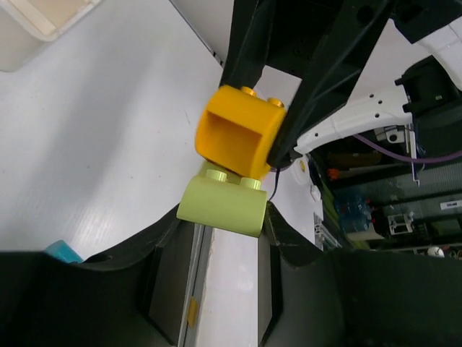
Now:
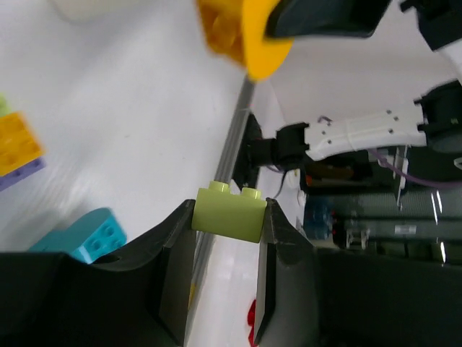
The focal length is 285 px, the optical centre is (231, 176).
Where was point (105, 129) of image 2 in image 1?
[61, 166]
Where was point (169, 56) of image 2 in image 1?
[125, 83]
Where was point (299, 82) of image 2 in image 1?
[282, 77]
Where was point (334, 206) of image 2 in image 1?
[369, 194]
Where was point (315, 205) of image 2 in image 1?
[347, 197]
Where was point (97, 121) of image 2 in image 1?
[51, 160]
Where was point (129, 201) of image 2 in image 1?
[100, 230]
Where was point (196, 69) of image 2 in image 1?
[160, 89]
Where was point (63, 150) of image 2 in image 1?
[15, 194]
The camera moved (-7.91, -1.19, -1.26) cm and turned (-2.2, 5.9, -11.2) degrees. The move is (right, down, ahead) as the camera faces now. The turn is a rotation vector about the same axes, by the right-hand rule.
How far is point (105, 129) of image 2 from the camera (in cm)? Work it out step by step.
Same point in image 1: (61, 166)
Lens distortion: small
Corrected for the turn = (61, 166) rotated by (2.2, -5.9, 11.2) degrees = (25, 116)
Shift in x = 25 - 105 = -80 px
Pixels from centre = 25 - 231 = -206 px
Depth = (focal length × move right - pixels from centre × move ahead) / shift = (285 × (-7.91) - (-206) × (-1.26)) / (-80) = (-2254.35 - 259.56) / (-80) = -2513.91 / (-80) = 31.4 cm
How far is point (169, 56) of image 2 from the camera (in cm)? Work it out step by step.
Same point in image 1: (125, 83)
Lens distortion: small
Corrected for the turn = (125, 83) rotated by (2.2, -5.9, 11.2) degrees = (111, 44)
Shift in x = 111 - 169 = -58 px
Pixels from centre = 111 - 231 = -120 px
Depth = (focal length × move right - pixels from centre × move ahead) / shift = (285 × (-7.91) - (-120) × (-1.26)) / (-58) = (-2254.35 - 151.2) / (-58) = -2405.55 / (-58) = 41.5 cm
